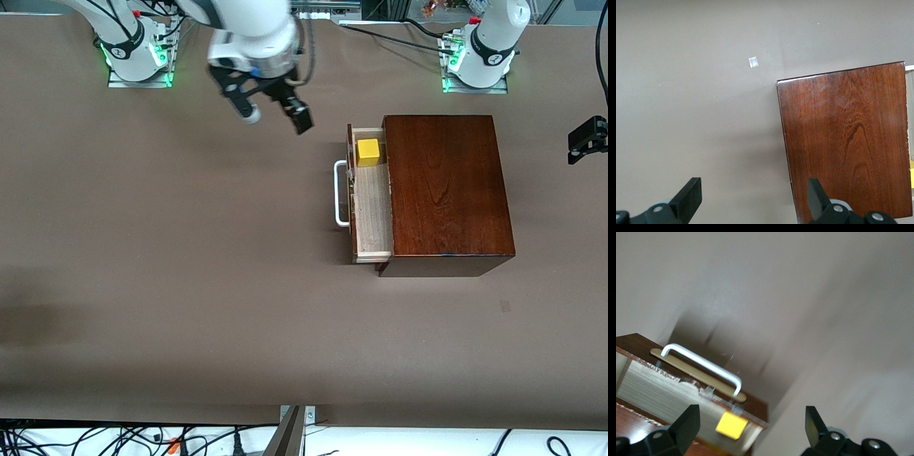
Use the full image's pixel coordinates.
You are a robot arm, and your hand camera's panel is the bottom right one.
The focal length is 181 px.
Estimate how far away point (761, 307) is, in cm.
46.7
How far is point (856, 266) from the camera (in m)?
0.434
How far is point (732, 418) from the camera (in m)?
0.354
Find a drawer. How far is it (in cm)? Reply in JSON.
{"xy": [658, 386], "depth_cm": 39.6}
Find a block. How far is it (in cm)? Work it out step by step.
Pixel: (733, 425)
Opposite edges: (719, 420), (742, 430)
Size in the image = √((742 - 719)² + (430 - 420)²) = 25 px
Actual size ≈ 5.1 cm
Depth = focal length × actual size / size in the image = 181 × 5.1 / 25 = 36.9 cm
